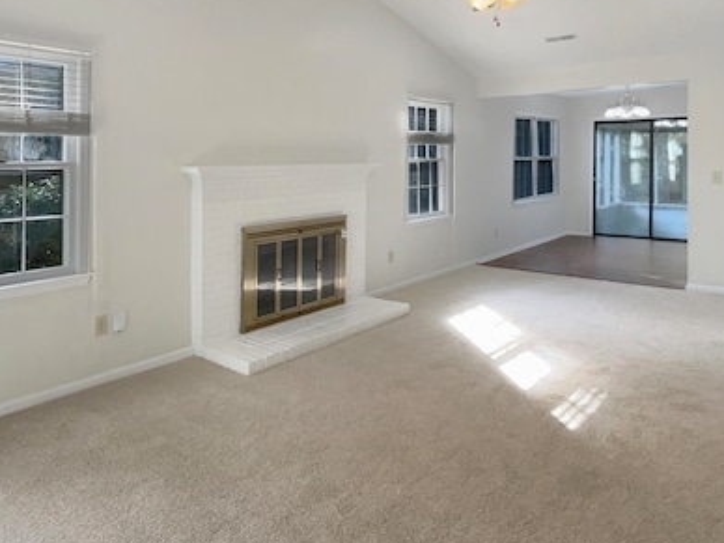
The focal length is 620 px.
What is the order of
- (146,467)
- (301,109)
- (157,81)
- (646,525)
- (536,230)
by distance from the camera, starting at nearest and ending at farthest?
(646,525) → (146,467) → (157,81) → (301,109) → (536,230)

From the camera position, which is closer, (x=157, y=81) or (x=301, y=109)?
(x=157, y=81)

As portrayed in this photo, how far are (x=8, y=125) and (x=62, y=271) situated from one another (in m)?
0.89

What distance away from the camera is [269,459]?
2893mm

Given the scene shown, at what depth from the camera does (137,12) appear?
384 cm

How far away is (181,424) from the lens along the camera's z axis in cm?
329

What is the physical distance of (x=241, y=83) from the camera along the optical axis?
15.0ft

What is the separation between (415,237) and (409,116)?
4.37 ft

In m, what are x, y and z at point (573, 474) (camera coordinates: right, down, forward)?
(0.93, 0.89, 2.74)

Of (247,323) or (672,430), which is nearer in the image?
(672,430)

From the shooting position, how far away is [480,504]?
250cm

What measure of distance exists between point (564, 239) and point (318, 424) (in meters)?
7.87

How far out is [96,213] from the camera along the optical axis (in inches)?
147

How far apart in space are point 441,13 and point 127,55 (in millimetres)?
3371

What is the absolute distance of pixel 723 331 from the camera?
499 centimetres

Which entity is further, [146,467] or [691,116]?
[691,116]

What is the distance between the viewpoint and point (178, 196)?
420 cm

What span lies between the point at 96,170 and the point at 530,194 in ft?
23.5

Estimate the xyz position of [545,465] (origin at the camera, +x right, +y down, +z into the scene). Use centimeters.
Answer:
(83, 88, 282)

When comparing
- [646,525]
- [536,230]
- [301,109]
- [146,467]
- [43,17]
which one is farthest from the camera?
[536,230]

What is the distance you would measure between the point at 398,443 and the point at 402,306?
255 centimetres

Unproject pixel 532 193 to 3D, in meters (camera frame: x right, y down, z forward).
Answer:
(2.64, -1.22, 9.54)

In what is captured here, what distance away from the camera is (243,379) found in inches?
156
